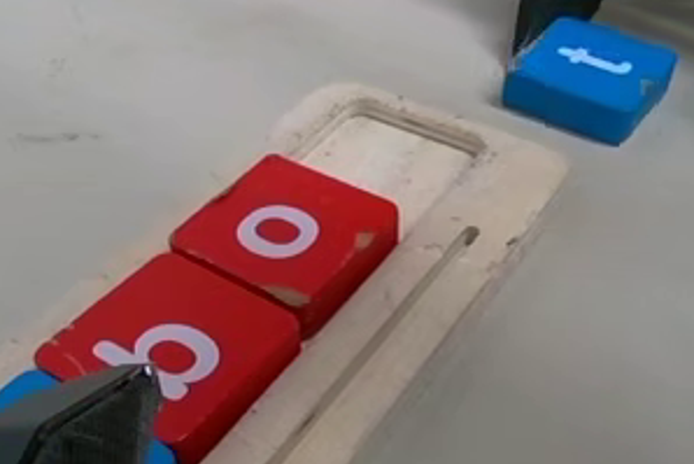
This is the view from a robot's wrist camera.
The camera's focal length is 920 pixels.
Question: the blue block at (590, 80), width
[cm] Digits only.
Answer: 3

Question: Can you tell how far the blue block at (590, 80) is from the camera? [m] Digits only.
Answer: 0.21

